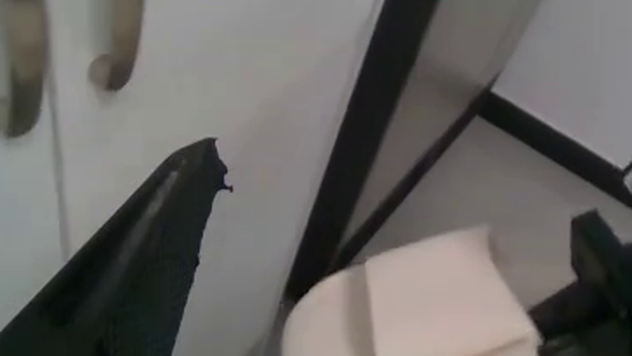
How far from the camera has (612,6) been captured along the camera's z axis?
1017 mm

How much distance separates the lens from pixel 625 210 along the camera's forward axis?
1.226m

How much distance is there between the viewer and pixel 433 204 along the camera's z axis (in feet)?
3.627

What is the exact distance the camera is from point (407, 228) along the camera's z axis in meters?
1.048

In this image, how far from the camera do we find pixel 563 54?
3.673 feet

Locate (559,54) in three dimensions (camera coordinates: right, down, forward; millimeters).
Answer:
(505, -256, 1122)

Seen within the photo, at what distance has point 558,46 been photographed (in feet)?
3.654

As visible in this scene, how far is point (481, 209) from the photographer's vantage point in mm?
1131

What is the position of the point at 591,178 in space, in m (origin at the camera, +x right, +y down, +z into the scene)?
(0.634, 0.000, 1.239)

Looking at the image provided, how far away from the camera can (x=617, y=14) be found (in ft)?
3.347

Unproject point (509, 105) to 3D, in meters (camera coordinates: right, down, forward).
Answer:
(0.444, -0.168, 1.258)

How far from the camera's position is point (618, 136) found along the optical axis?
1143mm
